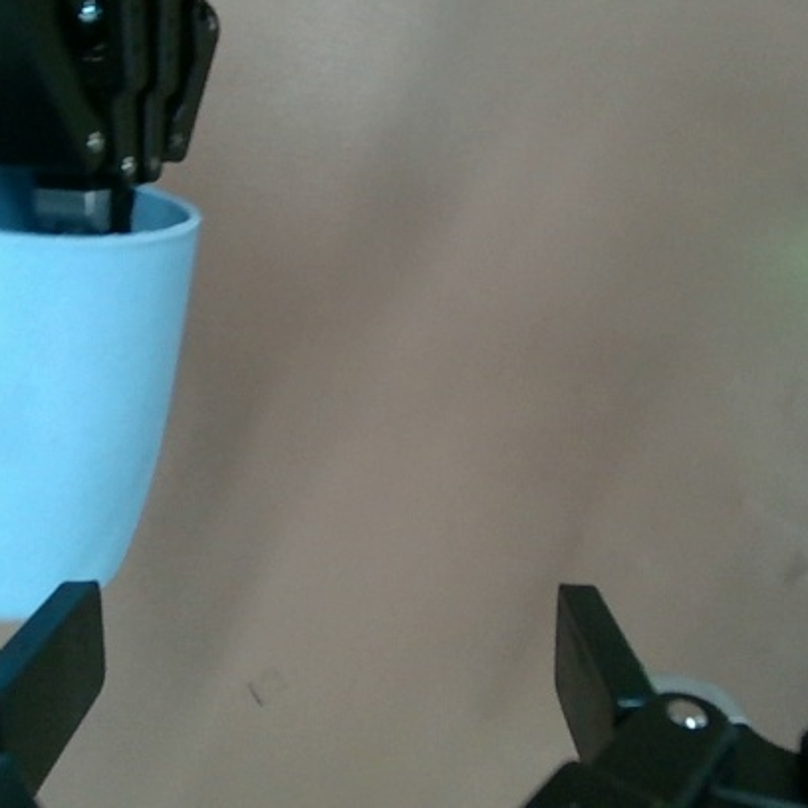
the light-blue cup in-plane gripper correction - 10 centimeters left; 5 centimeters up.
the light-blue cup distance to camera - 23 centimeters.
